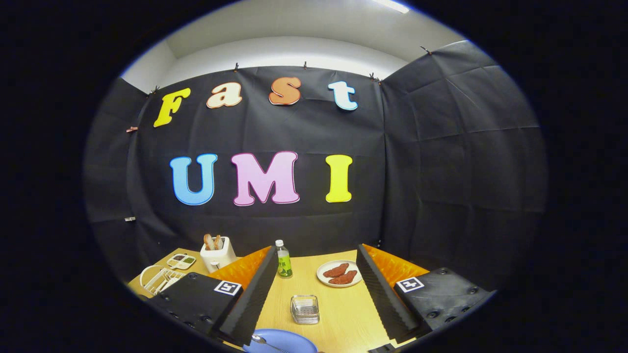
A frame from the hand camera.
Are the camera and the spot at pixel (x=376, y=131) more than 1600mm apart? no
If you stretched a string from the spot at pixel (x=326, y=218) straight to the spot at pixel (x=355, y=132), how long would it be? No need to be exact. 615mm
If I'm looking through this camera, how far away is the spot at pixel (x=326, y=218)? No need to be exact. 868mm
Could you estimate how far the spot at pixel (x=337, y=270) is from the camera? No need to be exact. 576mm
